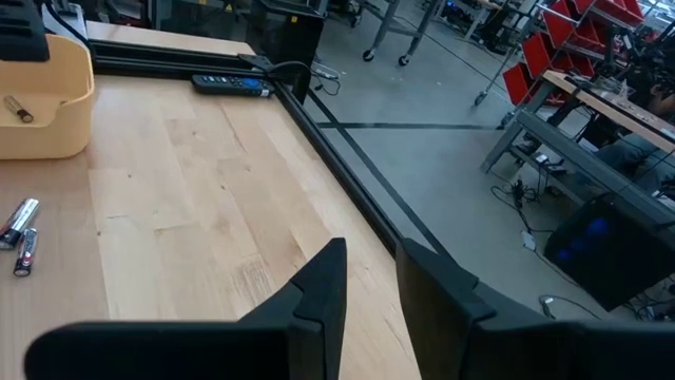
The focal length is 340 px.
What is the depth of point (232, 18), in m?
2.243
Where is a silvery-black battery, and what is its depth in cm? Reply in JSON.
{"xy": [29, 241], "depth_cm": 28.8}
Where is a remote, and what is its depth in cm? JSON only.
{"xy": [212, 84], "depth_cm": 54.7}
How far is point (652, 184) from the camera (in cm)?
255.2
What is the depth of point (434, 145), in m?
2.733
